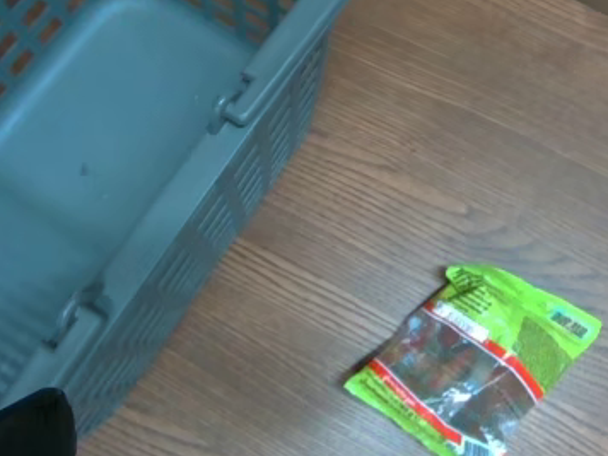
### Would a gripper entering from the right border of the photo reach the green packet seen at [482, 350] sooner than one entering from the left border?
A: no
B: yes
B

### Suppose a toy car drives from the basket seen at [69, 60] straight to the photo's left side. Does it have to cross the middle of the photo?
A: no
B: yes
A

